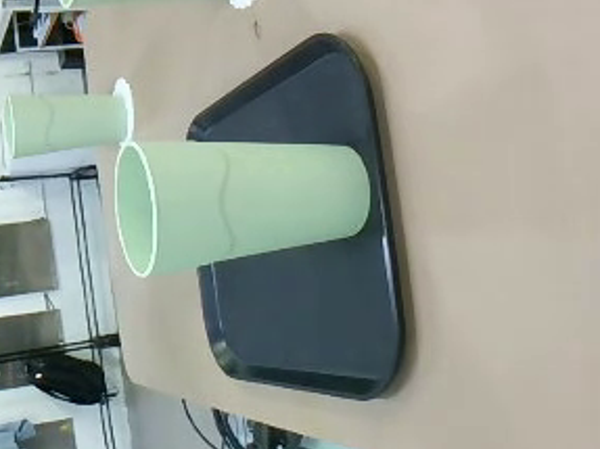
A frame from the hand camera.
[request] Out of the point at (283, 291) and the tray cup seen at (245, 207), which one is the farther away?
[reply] Measured from the camera, the farther of the point at (283, 291) and the tray cup seen at (245, 207) is the point at (283, 291).
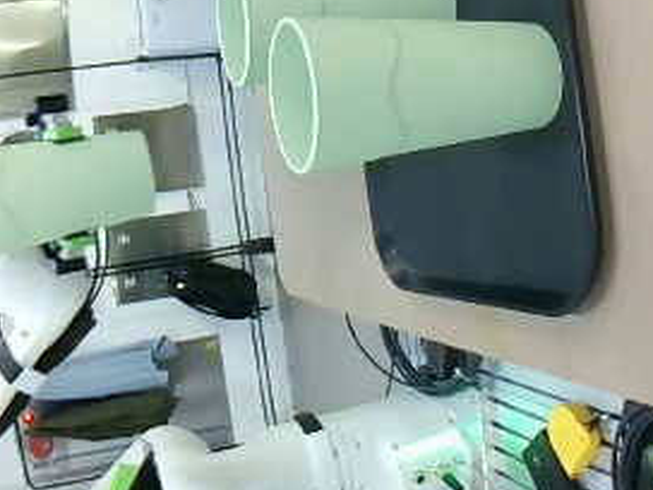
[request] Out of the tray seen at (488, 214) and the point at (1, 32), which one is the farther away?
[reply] Measured from the camera, the farther of the tray seen at (488, 214) and the point at (1, 32) is the point at (1, 32).
